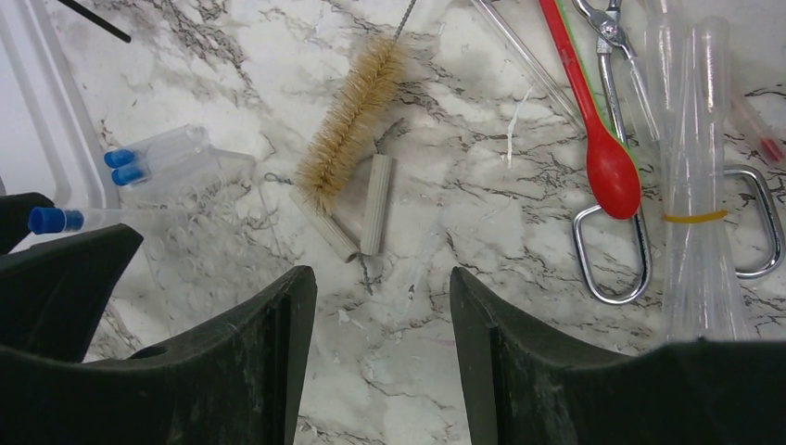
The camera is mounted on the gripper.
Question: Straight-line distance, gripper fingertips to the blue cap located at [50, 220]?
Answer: 0.151m

